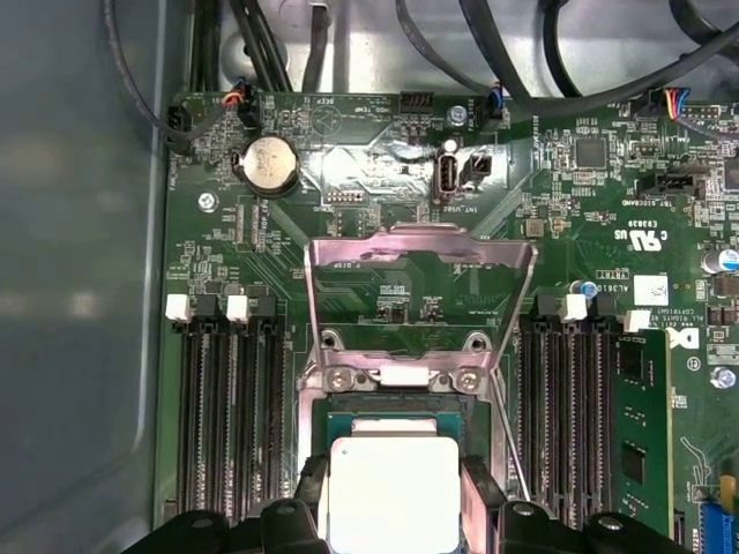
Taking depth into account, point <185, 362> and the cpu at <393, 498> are 3.4 inches apart.
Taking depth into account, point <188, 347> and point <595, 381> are 5.9 inches apart.
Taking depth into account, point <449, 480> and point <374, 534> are 1.1 inches apart.
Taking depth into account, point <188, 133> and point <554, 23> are 6.0 inches apart.
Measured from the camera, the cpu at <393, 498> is 5.7 inches away.
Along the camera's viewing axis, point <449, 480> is 5.7 inches out.
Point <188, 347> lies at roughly 6.5 inches from the camera.
